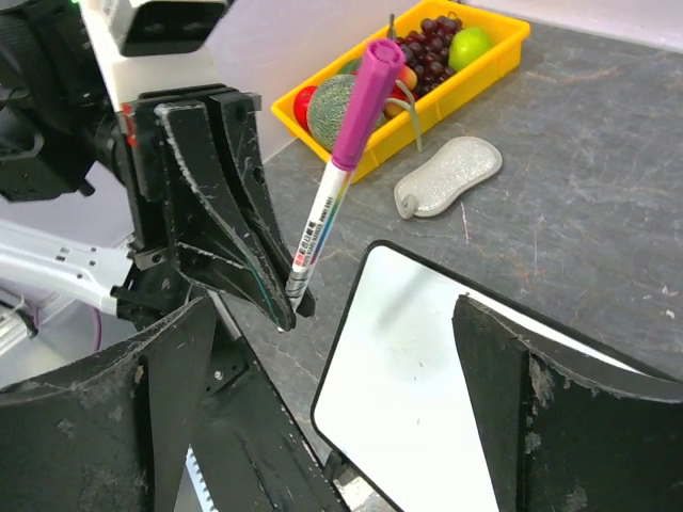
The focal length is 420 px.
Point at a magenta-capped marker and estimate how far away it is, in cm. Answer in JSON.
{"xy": [382, 63], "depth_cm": 12.3}
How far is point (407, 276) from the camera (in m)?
0.356
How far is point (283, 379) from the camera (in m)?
0.496
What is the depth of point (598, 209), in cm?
47.8
